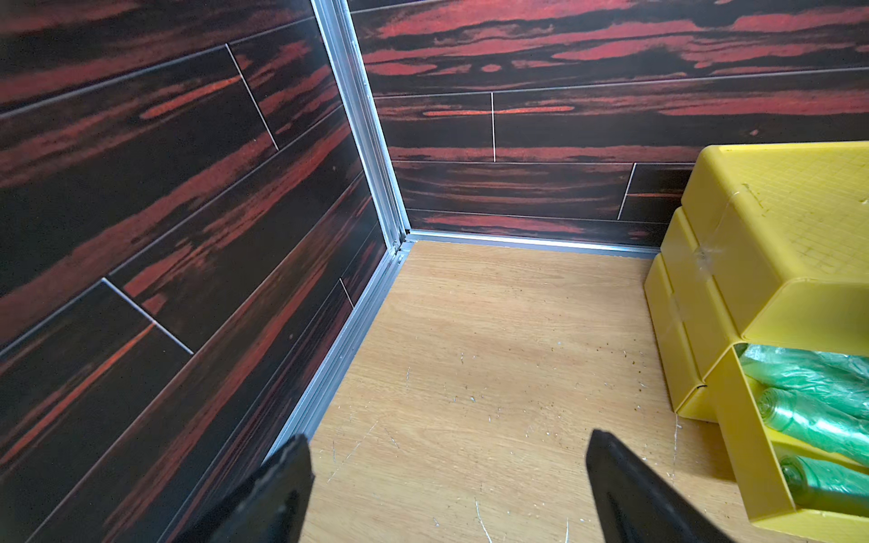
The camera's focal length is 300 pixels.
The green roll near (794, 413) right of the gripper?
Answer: yes
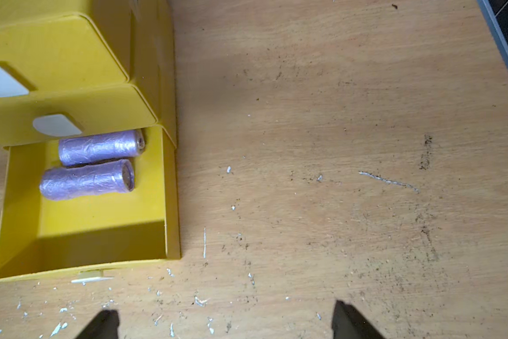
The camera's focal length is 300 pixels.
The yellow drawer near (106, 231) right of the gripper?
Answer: no
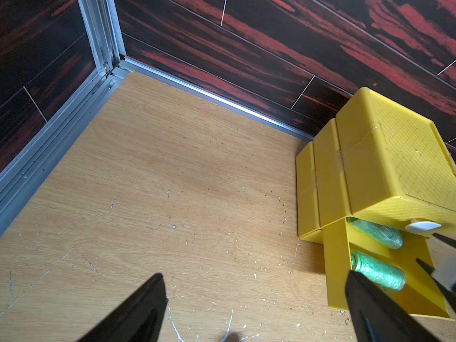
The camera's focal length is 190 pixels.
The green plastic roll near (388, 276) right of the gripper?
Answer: yes
